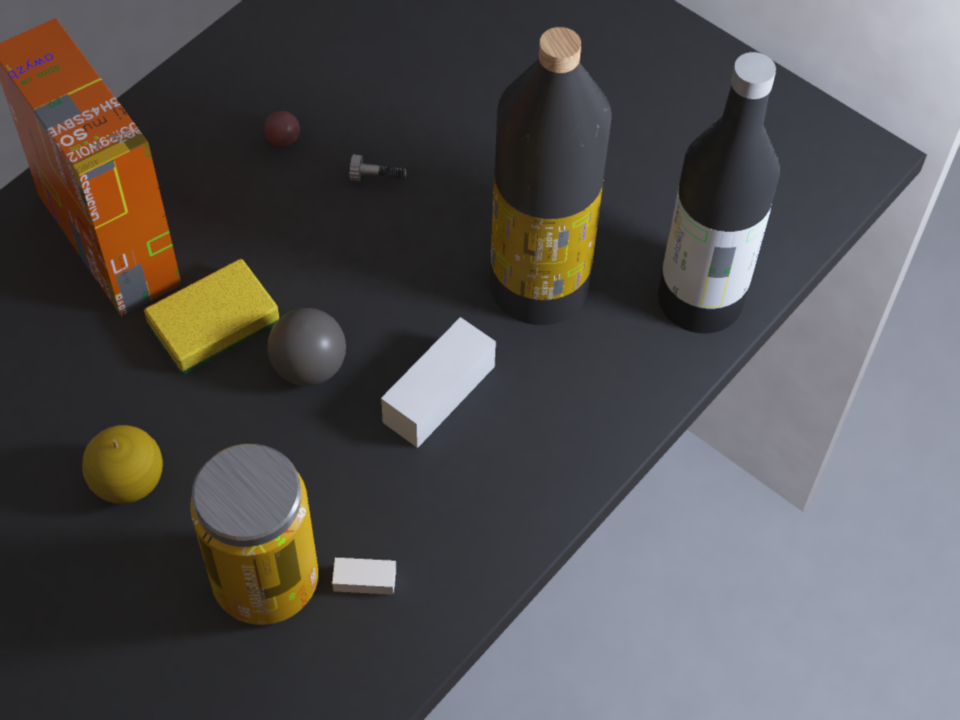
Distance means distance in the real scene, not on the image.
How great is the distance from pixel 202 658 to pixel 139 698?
0.182 feet

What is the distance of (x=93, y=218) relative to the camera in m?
1.330

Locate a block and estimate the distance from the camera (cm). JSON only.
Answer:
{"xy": [438, 382], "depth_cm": 137.6}

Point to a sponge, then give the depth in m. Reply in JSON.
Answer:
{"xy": [212, 316], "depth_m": 1.423}

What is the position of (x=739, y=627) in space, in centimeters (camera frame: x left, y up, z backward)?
(-33.6, -34.6, -215.7)

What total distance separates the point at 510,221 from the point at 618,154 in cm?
24.8

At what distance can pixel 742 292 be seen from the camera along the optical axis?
1.420 m

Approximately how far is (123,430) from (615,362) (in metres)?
0.419

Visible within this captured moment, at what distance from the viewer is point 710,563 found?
220.3 centimetres

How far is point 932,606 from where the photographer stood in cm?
217.7

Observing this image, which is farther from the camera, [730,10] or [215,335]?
[730,10]

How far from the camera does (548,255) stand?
4.481 feet

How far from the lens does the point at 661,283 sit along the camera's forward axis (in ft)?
4.759

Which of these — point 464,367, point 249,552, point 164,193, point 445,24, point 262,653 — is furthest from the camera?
point 445,24

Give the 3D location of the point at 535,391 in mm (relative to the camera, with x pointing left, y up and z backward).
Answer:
(-47, -27, -1420)

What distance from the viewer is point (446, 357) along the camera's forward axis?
138.9 cm

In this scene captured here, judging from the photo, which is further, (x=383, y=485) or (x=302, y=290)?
(x=302, y=290)

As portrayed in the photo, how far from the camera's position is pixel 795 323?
1.960m

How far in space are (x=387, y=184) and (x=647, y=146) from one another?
24.7 cm
